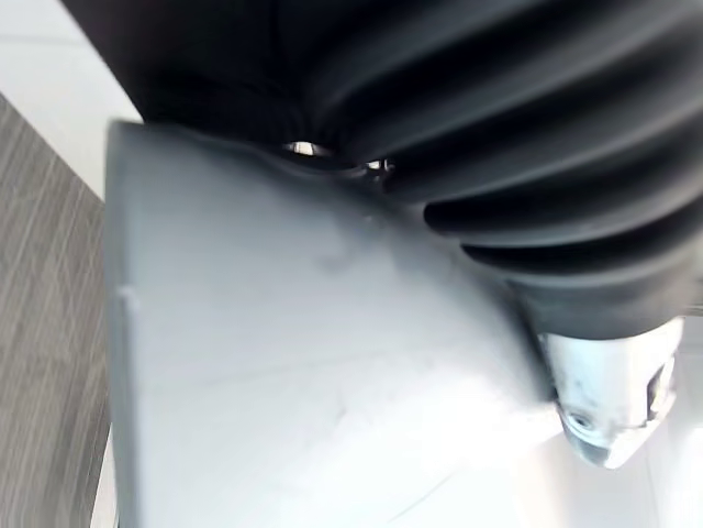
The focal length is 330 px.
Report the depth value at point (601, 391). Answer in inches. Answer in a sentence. The range from the camera to point (601, 391) is 3 inches.
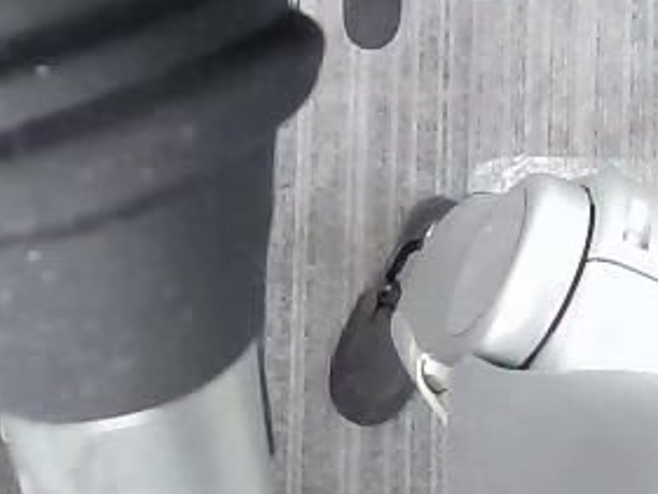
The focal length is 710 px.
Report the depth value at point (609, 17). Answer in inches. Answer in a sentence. The range from the camera to point (609, 17) is 23 inches.
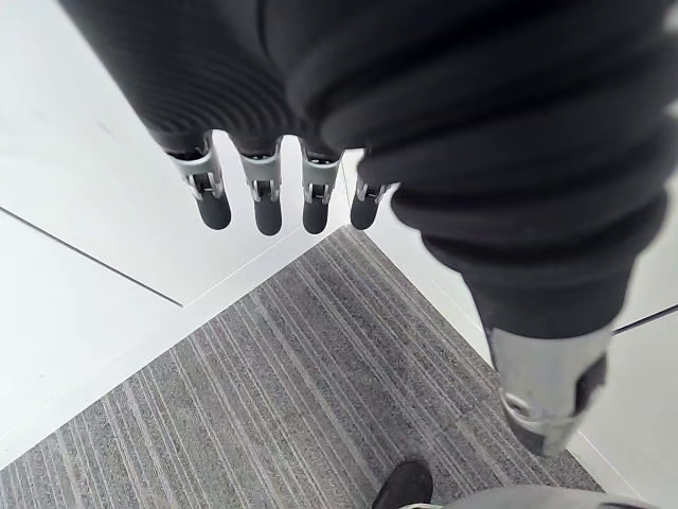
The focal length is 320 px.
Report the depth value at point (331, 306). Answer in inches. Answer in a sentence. The range from the camera to point (331, 306) is 26 inches.
